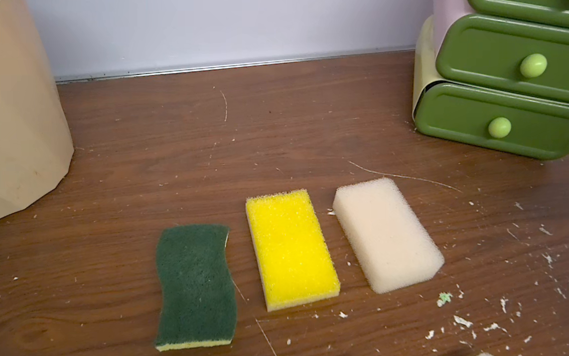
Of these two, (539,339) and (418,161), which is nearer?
(539,339)

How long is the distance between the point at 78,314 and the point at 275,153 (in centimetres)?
27.0

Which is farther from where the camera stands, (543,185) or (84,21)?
(84,21)

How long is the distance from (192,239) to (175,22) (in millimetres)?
350

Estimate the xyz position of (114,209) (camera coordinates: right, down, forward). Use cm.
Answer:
(-19.0, 3.4, 37.0)

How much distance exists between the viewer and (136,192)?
38.7 cm

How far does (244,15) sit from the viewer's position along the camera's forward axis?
54.4 centimetres

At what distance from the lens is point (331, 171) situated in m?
0.429

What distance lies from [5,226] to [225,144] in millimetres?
255

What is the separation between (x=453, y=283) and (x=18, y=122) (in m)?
0.440

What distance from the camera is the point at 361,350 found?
11.57 inches

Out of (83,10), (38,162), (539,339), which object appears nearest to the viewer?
(539,339)

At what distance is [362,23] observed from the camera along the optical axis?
0.604 m

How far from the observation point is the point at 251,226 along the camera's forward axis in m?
0.349

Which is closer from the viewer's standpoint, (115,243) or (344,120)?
(115,243)

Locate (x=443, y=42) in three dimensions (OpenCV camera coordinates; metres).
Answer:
(0.187, -0.148, 0.411)

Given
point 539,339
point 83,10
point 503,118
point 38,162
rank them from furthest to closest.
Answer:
point 83,10 → point 503,118 → point 38,162 → point 539,339

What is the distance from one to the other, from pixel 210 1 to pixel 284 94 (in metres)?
0.171

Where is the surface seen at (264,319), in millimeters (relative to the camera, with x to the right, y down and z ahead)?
(-18, 122, 305)

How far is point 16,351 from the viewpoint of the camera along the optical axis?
0.894ft

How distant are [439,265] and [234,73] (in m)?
0.401

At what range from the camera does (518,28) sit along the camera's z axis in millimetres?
375

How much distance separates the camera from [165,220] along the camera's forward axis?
0.364m
